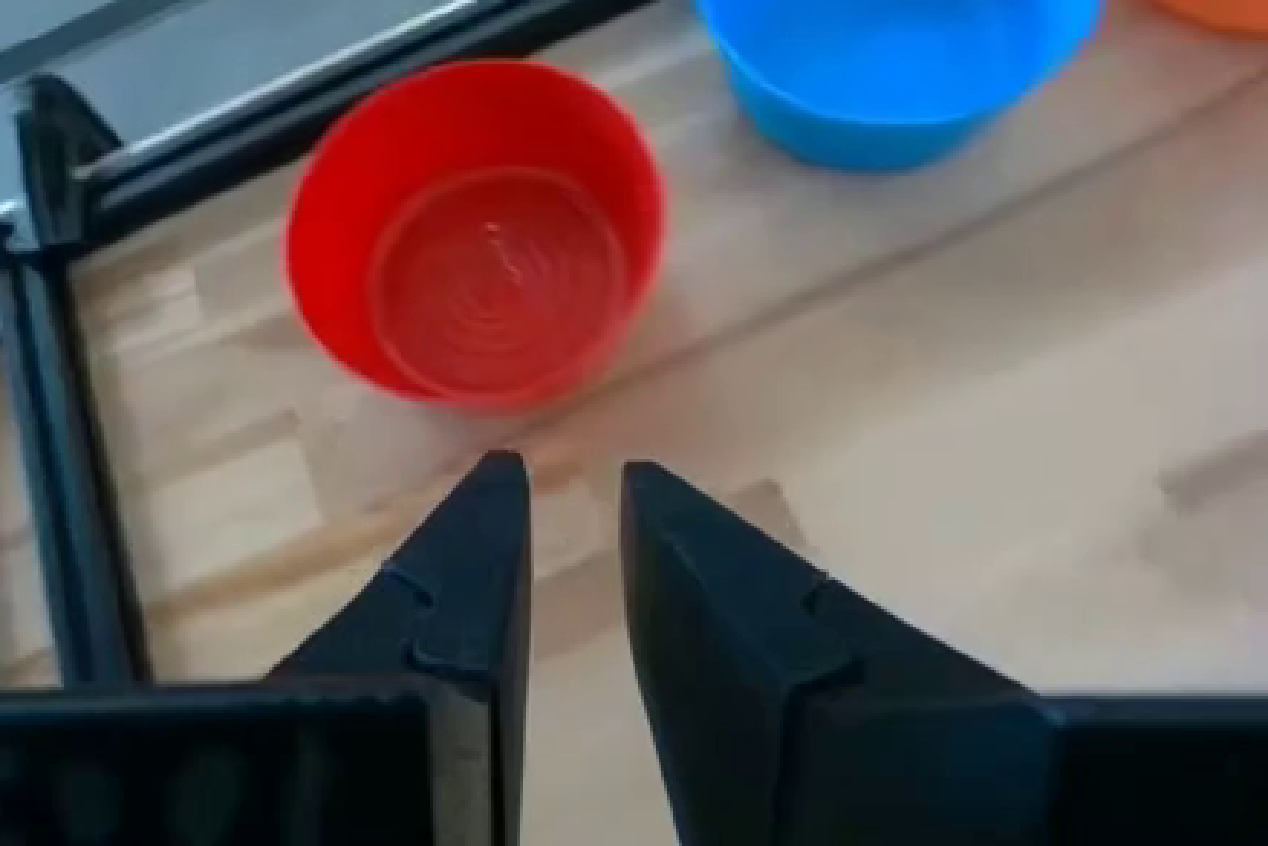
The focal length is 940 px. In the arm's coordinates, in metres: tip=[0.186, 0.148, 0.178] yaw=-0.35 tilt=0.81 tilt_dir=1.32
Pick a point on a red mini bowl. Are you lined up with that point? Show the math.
Red mini bowl: pixel (472, 243)
Going straight down, the gripper lands at: (605, 676)
Gap right in the picture ≈ -0.040 m
Gap up in the picture ≈ 0.146 m
Picture right, in the arm's axes = (cos(yaw), sin(yaw)) = (cos(-0.35), sin(-0.35)) = (0.939, -0.343)
Picture up, in the arm's axes = (-sin(yaw), cos(yaw)) = (0.343, 0.939)
Move = gap right × picture right + gap up × picture up = -0.040 × (0.939, -0.343) + 0.146 × (0.343, 0.939) = (0.013, 0.151) m
New position = tip + move = (0.186, 0.148) + (0.013, 0.151) = (0.199, 0.299) m
Length of the move = √(0.013² + 0.151²) = 0.152 m
Lined up (within 0.02 m)? 0.152 ≥ 0.02, so no
